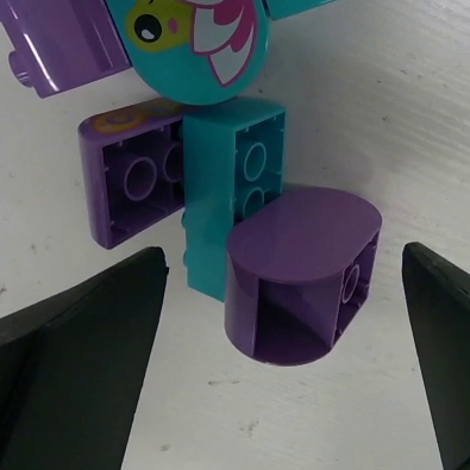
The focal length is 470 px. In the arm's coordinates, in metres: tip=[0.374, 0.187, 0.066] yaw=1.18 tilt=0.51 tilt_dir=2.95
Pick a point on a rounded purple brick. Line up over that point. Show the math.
Rounded purple brick: at (300, 273)
Spot straight below the gripper: (283, 254)
Offset right in the image ≈ 0.008 m
Offset up in the image ≈ 0.004 m
Image right, in the arm's axes = (cos(yaw), sin(yaw)) = (cos(1.18), sin(1.18)) = (0.381, 0.925)
Image up, in the arm's axes = (-sin(yaw), cos(yaw)) = (-0.925, 0.381)
Move = offset right × image right + offset up × image up = 0.008 × (0.381, 0.925) + 0.004 × (-0.925, 0.381) = (-0.001, 0.009) m
Target = tip + move = (0.374, 0.187) + (-0.001, 0.009) = (0.373, 0.196) m
Length of the move = √((-0.001)² + 0.009²) = 0.009 m
Already lined up (within 0.02 m)? 0.009 < 0.02, so yes
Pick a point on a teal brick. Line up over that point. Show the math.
Teal brick: at (230, 185)
Spot straight below the gripper: (283, 254)
Offset right in the image ≈ -0.015 m
Offset up in the image ≈ 0.023 m
Image right, in the arm's axes = (cos(yaw), sin(yaw)) = (cos(1.18), sin(1.18)) = (0.381, 0.925)
Image up, in the arm's axes = (-sin(yaw), cos(yaw)) = (-0.925, 0.381)
Move = offset right × image right + offset up × image up = -0.015 × (0.381, 0.925) + 0.023 × (-0.925, 0.381) = (-0.027, -0.005) m
Target = tip + move = (0.374, 0.187) + (-0.027, -0.005) = (0.347, 0.182) m
Length of the move = √((-0.027)² + (-0.005)²) = 0.027 m
Already lined up (within 0.02 m)? 0.027 ≥ 0.02, so no
